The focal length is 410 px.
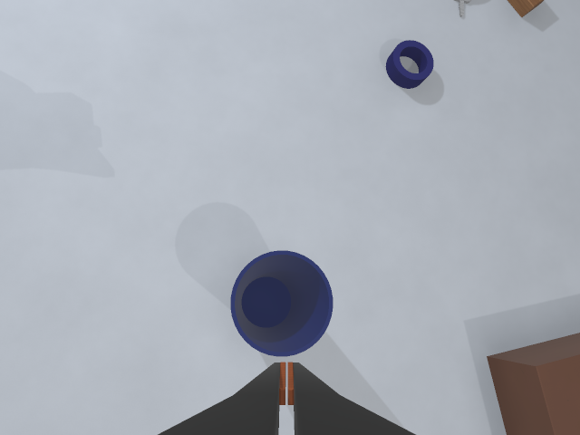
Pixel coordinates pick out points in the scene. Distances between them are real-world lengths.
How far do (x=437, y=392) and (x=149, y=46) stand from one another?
443mm

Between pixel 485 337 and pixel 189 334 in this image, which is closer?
pixel 189 334

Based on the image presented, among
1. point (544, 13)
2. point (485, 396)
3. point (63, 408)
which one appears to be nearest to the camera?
point (63, 408)

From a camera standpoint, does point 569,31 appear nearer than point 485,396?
No

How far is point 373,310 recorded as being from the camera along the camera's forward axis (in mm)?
403

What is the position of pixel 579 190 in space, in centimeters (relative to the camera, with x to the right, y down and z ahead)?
(33.4, -3.1, 47.7)

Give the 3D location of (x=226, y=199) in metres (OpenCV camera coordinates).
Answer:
(-0.062, -0.017, 0.397)

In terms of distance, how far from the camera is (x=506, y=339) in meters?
0.42

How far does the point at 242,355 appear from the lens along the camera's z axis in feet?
1.22

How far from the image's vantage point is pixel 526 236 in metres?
0.45

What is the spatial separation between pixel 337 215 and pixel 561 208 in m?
0.26

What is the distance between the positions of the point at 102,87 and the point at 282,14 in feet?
0.67

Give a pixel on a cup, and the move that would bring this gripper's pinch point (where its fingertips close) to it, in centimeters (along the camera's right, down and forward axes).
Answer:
[281, 304], offset (-0.7, 2.3, 22.6)

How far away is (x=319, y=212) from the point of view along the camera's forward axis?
413 mm

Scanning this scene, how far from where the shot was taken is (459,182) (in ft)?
1.47

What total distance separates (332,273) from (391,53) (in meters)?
0.25

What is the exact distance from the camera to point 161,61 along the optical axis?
1.354ft

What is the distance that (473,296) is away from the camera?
0.43m
